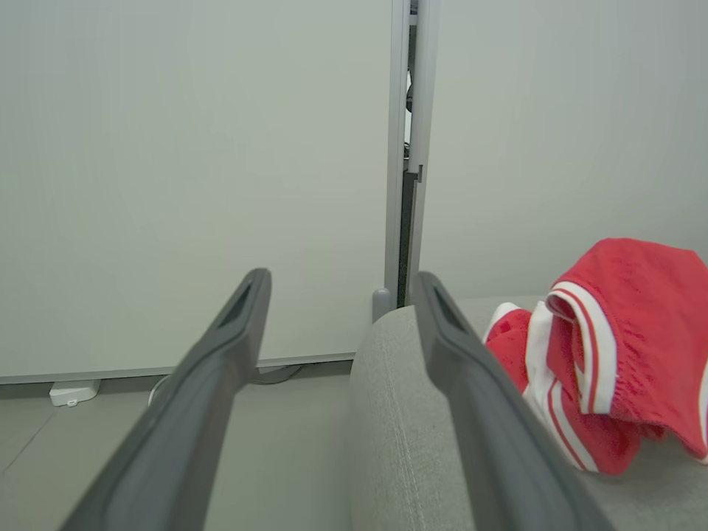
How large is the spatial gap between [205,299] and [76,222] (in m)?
0.276

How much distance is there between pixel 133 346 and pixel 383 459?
678 mm

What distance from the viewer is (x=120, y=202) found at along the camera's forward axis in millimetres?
649

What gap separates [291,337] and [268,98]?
1.608 ft

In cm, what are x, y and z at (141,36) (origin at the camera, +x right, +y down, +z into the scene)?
(-33.9, -36.5, 55.2)

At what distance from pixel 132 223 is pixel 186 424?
0.726 m

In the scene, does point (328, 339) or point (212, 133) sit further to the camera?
point (328, 339)

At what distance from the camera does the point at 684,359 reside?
8.97 inches

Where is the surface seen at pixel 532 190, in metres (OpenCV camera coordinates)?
(0.360, -0.151, 0.731)

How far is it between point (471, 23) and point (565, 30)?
170mm

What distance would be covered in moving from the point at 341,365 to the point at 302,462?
29.0 cm

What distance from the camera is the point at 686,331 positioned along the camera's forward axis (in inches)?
9.33

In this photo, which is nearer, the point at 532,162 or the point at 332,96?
the point at 332,96

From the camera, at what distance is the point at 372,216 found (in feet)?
2.362

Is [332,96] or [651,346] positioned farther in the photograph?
[332,96]

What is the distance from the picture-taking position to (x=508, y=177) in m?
0.716

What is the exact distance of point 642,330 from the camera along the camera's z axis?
0.774ft

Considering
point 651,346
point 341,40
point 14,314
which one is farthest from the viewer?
point 14,314

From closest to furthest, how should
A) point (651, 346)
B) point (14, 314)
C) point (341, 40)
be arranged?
point (651, 346) < point (341, 40) < point (14, 314)

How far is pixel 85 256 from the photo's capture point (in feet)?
2.227

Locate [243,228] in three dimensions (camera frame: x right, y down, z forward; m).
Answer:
(-0.216, -0.071, 0.698)

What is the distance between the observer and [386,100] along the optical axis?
2.093 ft

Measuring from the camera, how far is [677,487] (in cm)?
23.5
